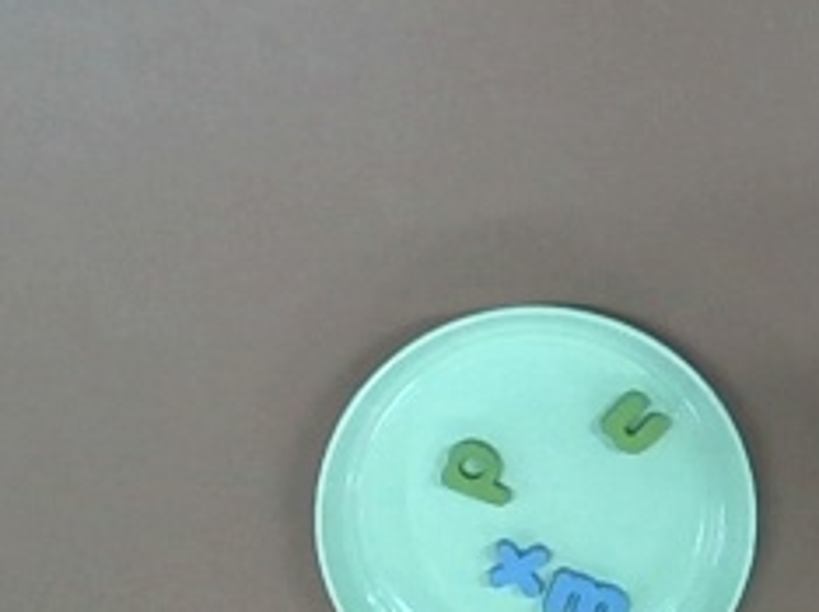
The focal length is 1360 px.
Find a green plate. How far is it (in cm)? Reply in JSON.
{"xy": [404, 603], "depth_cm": 64.0}
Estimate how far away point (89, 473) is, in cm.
63.9
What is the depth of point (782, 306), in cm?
62.7
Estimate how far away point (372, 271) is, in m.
0.626
